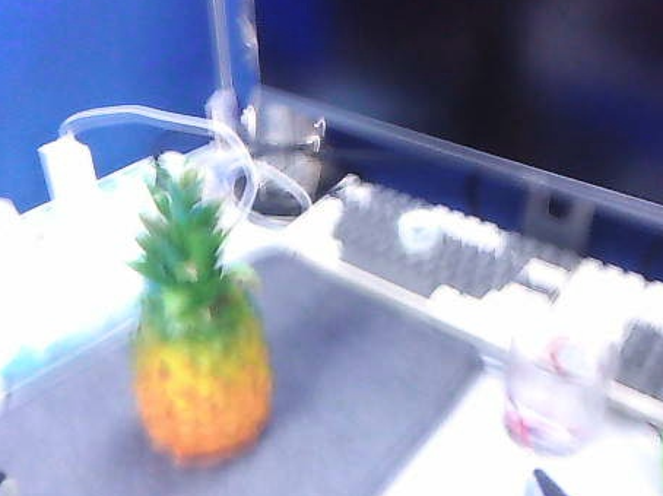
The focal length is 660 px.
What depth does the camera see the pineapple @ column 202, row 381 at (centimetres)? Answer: about 45.5 cm
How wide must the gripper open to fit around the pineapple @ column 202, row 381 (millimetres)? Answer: about 79 mm
